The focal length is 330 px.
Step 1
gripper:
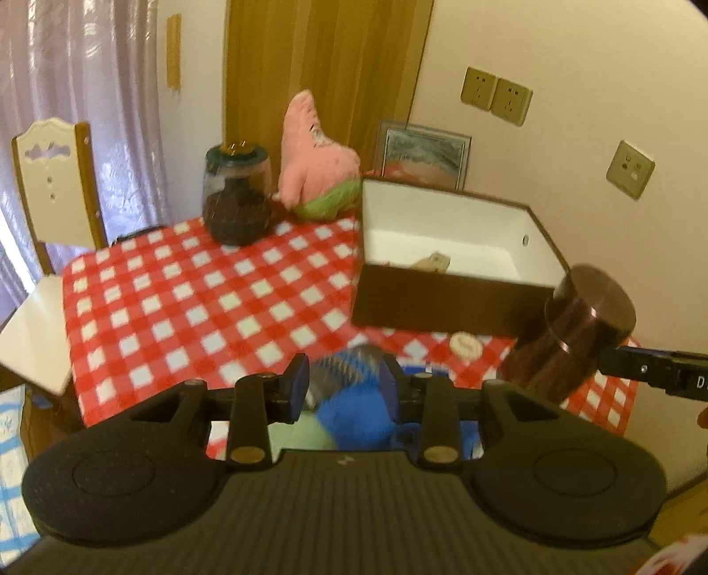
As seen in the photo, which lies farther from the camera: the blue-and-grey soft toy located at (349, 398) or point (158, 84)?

Point (158, 84).

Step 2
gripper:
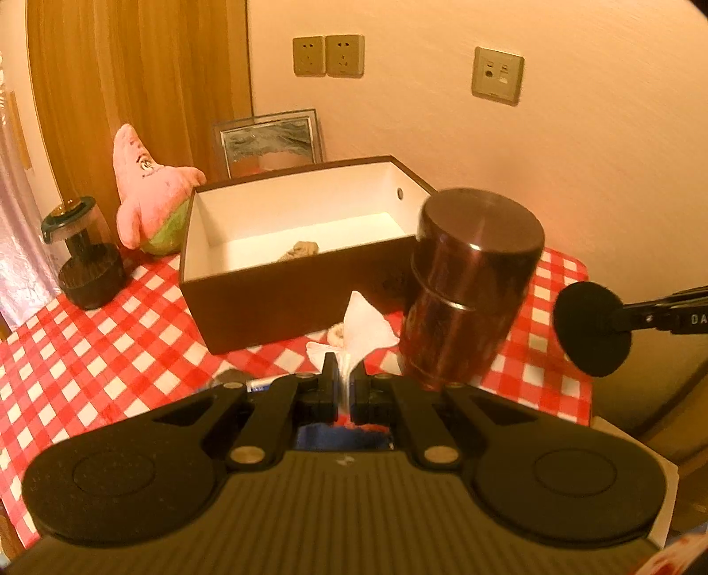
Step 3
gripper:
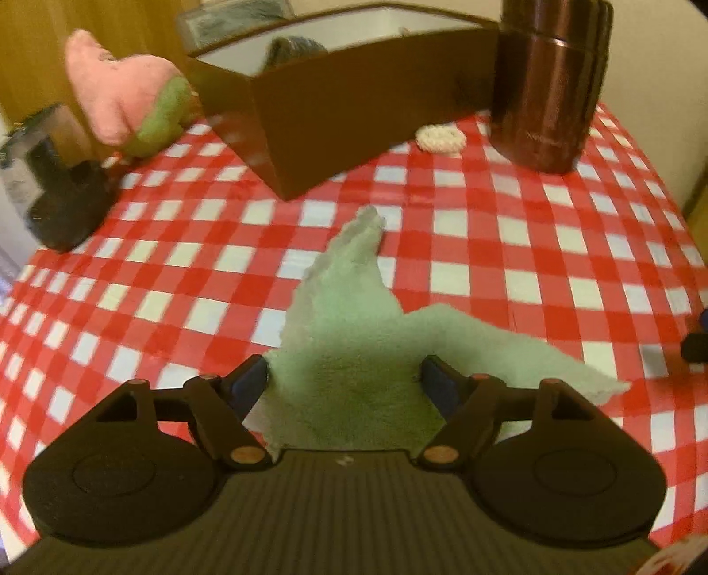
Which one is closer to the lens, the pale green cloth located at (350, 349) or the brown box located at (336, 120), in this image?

The pale green cloth.

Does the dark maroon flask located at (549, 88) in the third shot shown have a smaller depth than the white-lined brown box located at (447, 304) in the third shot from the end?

Yep.

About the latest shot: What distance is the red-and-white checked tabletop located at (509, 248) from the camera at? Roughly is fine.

About 226 mm.

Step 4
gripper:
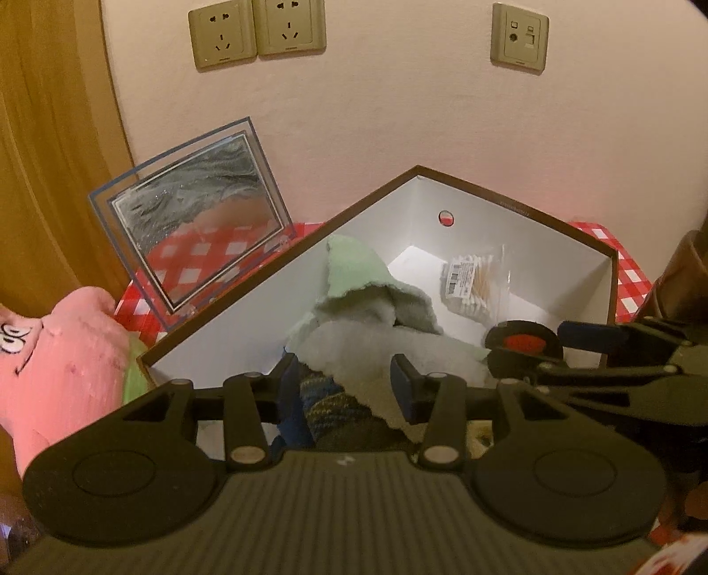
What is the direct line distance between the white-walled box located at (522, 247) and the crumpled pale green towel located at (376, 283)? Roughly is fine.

About 203 mm.

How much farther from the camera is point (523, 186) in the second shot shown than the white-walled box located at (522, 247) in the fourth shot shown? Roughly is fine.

194 mm.

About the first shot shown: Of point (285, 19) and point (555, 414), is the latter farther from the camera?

Nope.

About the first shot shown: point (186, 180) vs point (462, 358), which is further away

Point (186, 180).

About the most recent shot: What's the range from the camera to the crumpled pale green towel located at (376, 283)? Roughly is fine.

About 219 mm.

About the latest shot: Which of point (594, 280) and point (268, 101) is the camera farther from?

Point (268, 101).

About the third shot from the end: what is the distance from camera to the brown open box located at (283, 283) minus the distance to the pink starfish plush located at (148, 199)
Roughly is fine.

About -118 mm.

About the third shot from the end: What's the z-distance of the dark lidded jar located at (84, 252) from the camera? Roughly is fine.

About 389 mm.

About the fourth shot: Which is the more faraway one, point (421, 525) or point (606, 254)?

Point (606, 254).

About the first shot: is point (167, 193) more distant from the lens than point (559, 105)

Yep.

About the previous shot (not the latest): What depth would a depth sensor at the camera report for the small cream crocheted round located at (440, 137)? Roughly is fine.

About 296 mm.

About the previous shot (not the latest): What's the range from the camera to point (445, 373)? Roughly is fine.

About 115 mm.

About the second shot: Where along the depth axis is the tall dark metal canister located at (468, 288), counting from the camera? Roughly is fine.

About 234 mm.

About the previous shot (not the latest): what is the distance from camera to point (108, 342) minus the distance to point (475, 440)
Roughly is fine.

About 147 mm.

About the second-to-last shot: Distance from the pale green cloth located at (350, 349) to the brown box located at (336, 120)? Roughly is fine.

About 189 mm.

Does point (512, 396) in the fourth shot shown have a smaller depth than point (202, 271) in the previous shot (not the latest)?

Yep.

